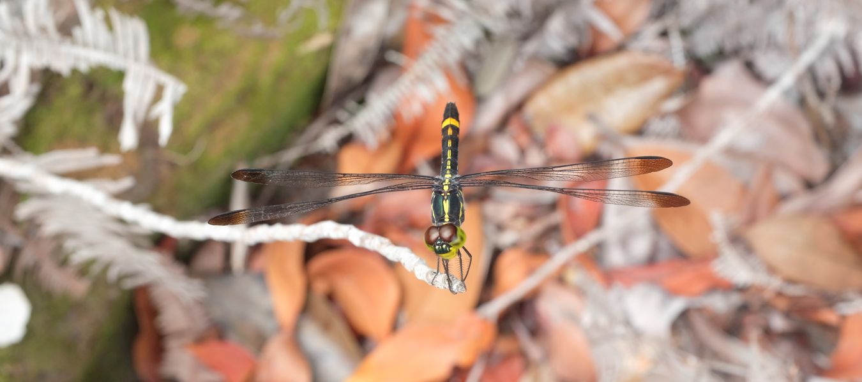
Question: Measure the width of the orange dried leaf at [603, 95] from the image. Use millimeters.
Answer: ~13 mm

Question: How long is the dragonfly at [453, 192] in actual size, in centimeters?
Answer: ~6.7 cm

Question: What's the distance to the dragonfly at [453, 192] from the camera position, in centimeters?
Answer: ~9.9 cm

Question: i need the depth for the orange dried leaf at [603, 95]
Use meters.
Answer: ~0.125 m

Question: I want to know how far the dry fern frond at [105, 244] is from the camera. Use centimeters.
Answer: ~10.1 cm

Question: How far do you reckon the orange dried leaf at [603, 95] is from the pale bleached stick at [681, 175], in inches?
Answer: ~0.8 in

